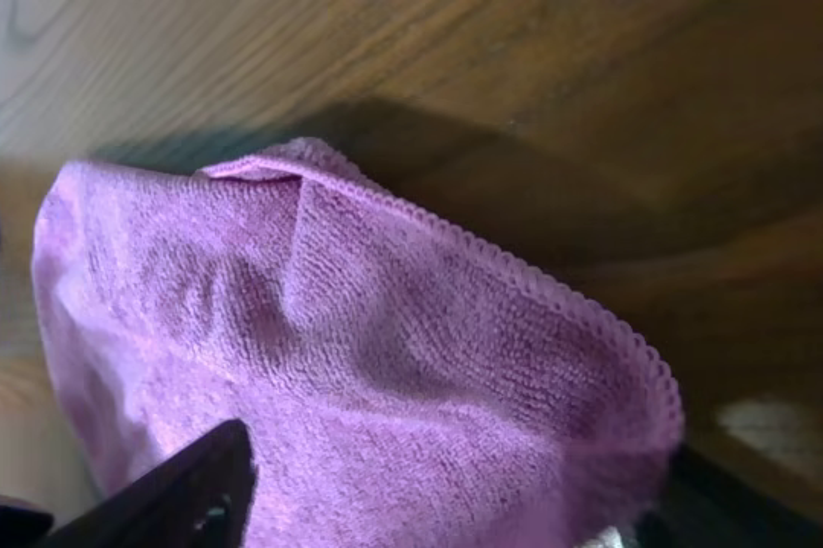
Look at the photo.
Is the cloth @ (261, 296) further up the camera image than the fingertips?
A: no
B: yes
B
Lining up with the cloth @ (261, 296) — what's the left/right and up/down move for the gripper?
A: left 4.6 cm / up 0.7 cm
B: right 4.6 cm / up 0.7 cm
A
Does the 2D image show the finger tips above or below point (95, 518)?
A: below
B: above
B
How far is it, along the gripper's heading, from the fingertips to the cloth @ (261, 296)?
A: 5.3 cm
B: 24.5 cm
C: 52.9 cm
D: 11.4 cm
A
